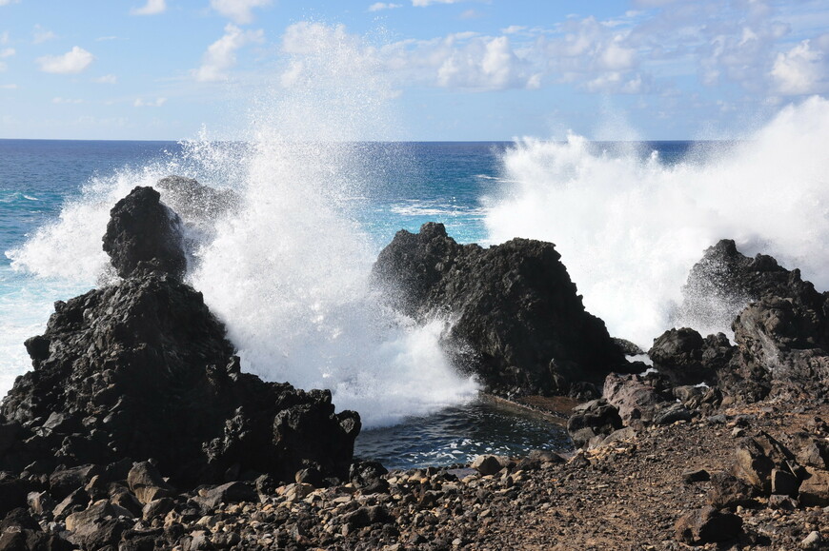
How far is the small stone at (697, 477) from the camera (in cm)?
748.4
